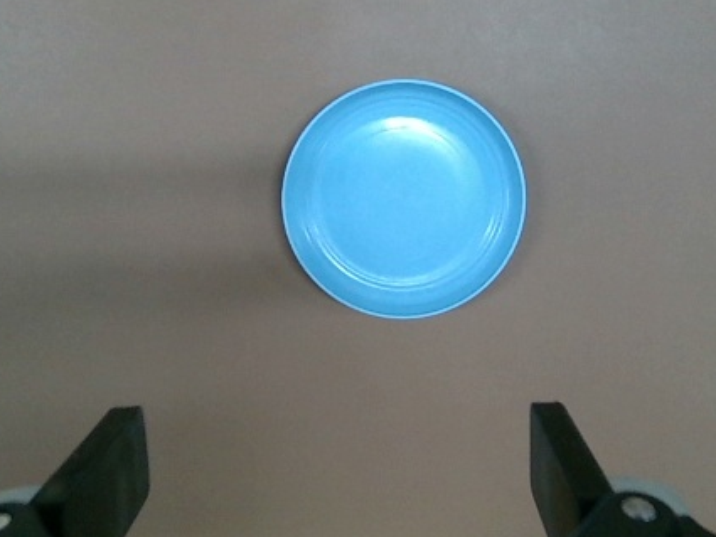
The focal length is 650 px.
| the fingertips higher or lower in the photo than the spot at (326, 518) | higher |
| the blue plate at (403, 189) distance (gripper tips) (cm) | 38.3 |
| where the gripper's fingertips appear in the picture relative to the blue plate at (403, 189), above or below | below |
